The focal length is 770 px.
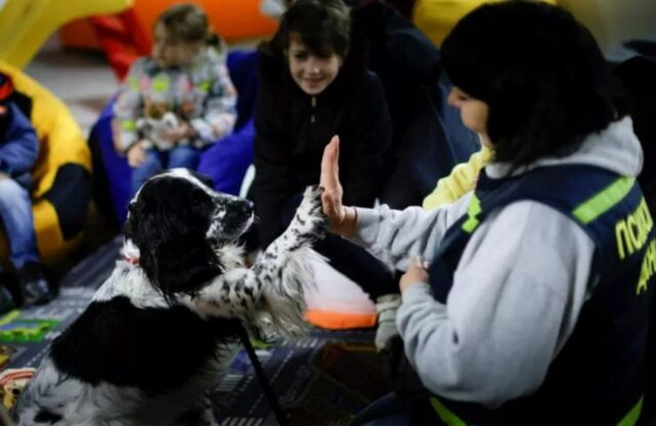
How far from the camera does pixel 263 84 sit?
2.88 metres

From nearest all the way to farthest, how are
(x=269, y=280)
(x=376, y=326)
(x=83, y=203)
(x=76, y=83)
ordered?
(x=269, y=280) < (x=376, y=326) < (x=83, y=203) < (x=76, y=83)

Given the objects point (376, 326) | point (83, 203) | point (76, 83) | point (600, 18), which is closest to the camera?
point (600, 18)

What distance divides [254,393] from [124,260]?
0.72 metres

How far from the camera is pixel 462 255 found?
4.41 ft

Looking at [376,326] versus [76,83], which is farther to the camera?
[76,83]

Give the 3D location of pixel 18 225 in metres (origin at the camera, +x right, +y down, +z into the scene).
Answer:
(-1.34, 0.05, 3.32)

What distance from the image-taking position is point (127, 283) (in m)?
1.99

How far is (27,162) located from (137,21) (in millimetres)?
2173

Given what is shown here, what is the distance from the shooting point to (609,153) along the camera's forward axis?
131cm

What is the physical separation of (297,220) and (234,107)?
79.3 inches

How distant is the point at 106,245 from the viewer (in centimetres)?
376

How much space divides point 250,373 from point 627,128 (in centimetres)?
167

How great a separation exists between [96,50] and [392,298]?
513 cm

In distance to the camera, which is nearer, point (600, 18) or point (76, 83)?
point (600, 18)

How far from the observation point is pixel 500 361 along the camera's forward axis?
124cm

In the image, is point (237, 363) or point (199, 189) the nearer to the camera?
point (199, 189)

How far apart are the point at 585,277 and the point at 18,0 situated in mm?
3364

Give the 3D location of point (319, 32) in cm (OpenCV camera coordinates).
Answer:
(-3, -61, 259)

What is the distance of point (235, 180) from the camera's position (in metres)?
3.49

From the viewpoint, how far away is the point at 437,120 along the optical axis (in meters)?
2.86

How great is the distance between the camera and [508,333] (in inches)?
47.9

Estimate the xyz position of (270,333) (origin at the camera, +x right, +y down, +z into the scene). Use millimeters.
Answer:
(-168, 347, 2217)
